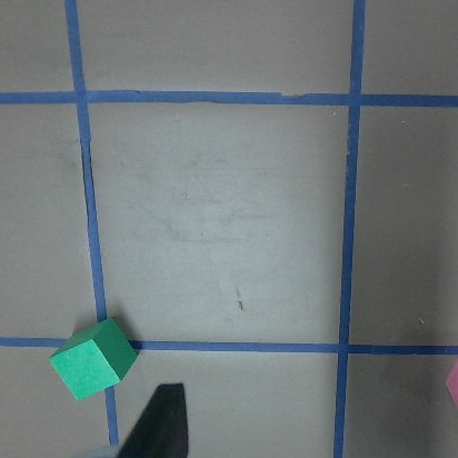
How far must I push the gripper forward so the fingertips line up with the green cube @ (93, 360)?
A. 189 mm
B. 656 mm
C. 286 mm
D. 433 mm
C
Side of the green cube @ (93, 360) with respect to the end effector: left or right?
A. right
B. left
B
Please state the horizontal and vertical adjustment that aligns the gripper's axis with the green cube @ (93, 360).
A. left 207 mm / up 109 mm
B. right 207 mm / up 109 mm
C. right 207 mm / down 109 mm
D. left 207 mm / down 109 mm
D
